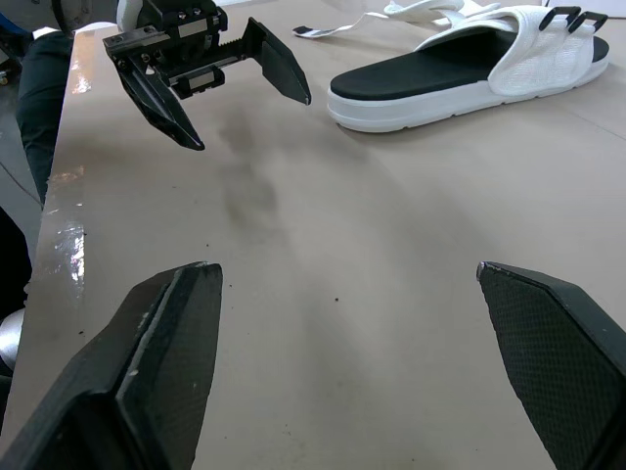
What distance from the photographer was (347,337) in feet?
0.53

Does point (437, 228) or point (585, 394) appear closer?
point (585, 394)

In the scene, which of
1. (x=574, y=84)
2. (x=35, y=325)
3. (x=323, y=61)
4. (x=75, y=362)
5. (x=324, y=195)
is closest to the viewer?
(x=75, y=362)

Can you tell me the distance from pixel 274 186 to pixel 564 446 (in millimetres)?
205

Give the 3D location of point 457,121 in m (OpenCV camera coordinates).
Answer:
(0.107, -0.088, 0.291)

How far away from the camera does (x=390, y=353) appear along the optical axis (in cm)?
15.4

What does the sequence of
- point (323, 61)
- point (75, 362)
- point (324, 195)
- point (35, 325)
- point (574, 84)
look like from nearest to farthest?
point (75, 362)
point (35, 325)
point (324, 195)
point (574, 84)
point (323, 61)

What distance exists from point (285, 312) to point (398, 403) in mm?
62

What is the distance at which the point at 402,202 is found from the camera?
231mm

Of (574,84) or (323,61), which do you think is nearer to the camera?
(574,84)

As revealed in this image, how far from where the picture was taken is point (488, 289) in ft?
0.32

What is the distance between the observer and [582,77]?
1.022 feet

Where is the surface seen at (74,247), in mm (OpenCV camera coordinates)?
(-134, 5, 213)

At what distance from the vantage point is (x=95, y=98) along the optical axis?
0.37m

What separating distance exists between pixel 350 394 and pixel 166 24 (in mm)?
219

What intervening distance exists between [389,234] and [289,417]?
110mm

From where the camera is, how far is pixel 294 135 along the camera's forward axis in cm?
29.3

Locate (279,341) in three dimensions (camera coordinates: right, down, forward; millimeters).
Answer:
(-15, 43, 162)

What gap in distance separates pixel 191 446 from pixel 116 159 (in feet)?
0.84

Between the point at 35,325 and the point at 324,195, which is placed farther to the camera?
the point at 324,195

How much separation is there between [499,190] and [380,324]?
13.0 centimetres

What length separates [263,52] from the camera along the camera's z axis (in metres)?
0.27

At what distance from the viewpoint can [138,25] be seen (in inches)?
9.62
